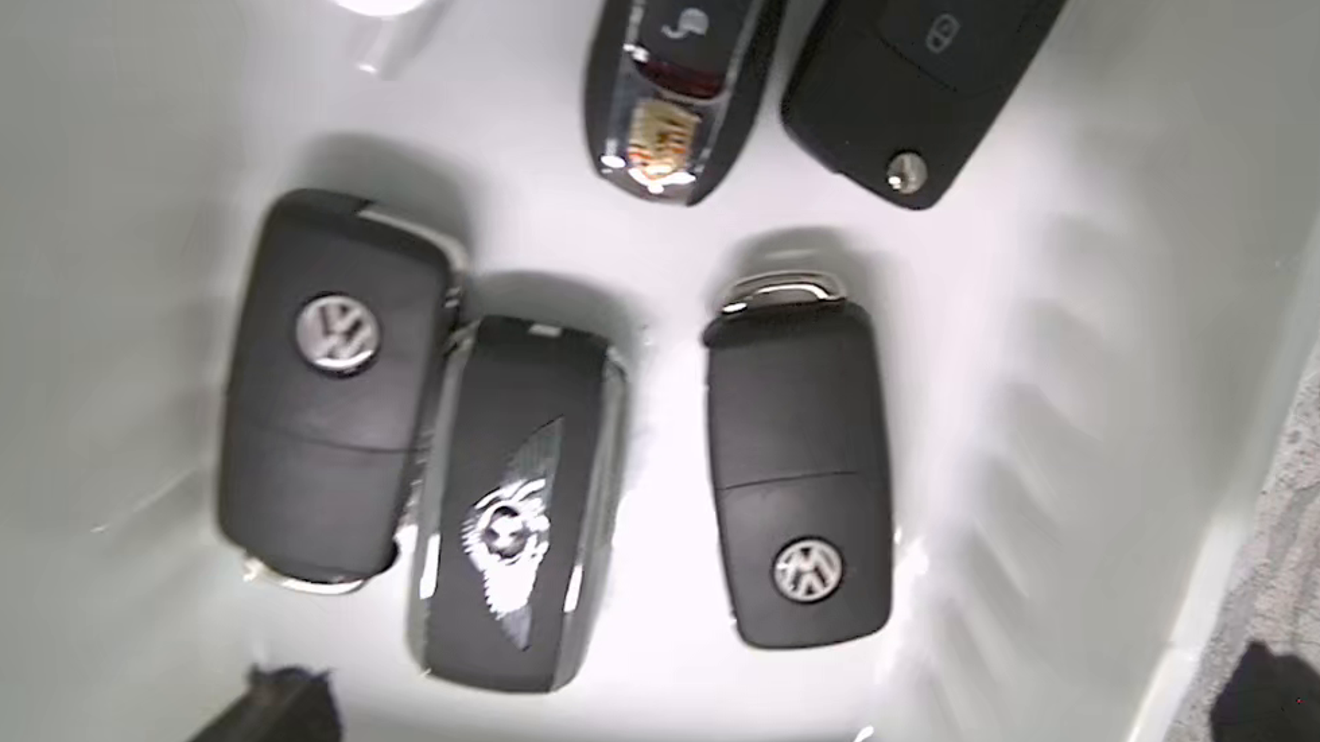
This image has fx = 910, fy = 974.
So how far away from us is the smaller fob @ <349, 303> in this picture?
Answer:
That's 154 mm.
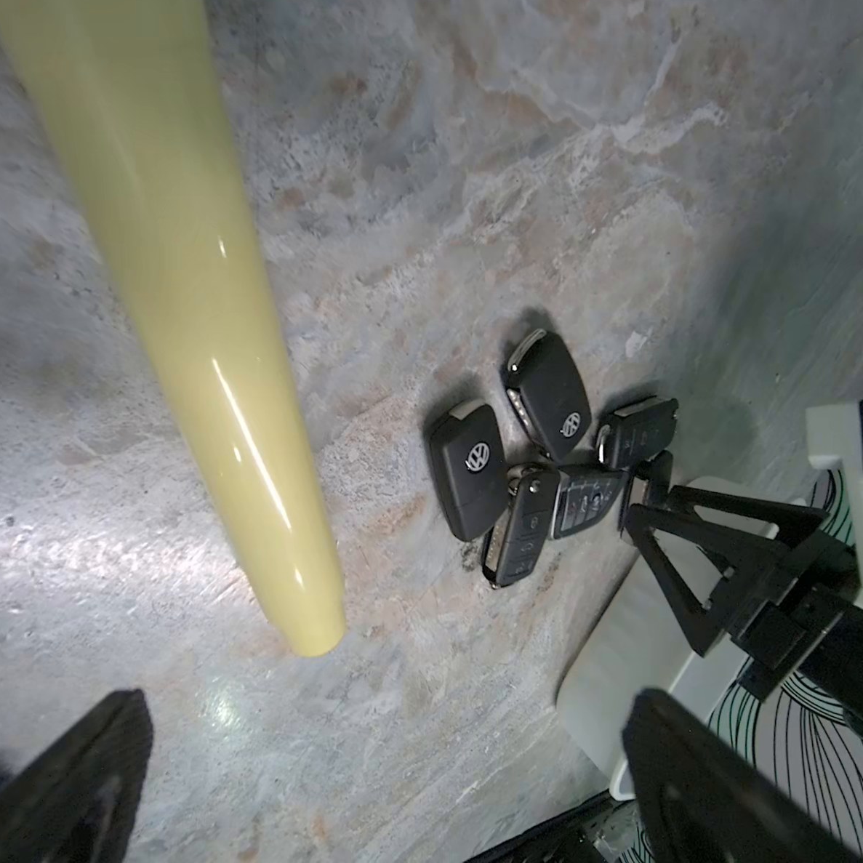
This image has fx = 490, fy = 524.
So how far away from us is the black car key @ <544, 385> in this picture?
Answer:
That's 218 mm.
